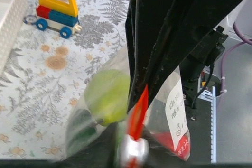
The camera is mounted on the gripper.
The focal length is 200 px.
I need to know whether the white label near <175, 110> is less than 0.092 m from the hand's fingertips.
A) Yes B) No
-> A
